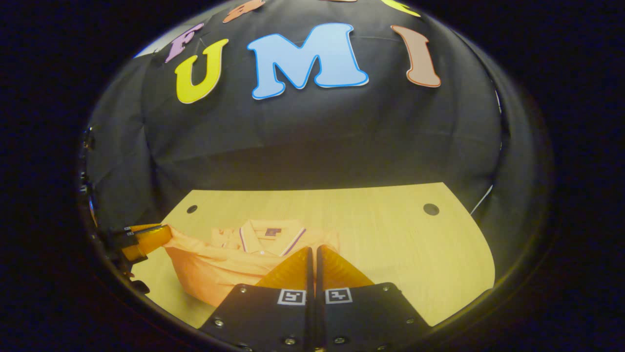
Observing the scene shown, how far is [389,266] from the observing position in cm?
24.3

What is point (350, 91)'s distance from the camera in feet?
1.13

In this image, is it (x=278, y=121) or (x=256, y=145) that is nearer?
(x=278, y=121)

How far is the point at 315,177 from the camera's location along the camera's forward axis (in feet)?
1.63

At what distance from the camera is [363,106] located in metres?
0.36

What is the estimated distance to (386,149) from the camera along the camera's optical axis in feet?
1.38

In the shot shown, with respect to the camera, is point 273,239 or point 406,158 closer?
point 273,239

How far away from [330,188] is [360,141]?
199 mm

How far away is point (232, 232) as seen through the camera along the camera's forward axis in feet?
1.17

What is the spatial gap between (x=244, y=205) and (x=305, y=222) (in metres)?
0.23

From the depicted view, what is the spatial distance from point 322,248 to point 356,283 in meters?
0.06

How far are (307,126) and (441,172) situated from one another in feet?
1.65

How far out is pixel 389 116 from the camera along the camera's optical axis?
364mm

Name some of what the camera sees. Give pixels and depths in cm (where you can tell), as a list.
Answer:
- shirt [215,266]
- collar [266,237]: 34.3 cm
- table [390,239]: 30.3 cm

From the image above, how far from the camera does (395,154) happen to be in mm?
424

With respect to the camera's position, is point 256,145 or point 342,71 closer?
point 342,71

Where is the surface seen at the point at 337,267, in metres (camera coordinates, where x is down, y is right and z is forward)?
(0.075, 0.018, 0.101)

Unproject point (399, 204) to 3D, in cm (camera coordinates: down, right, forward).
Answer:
(7.9, 25.0, 39.8)
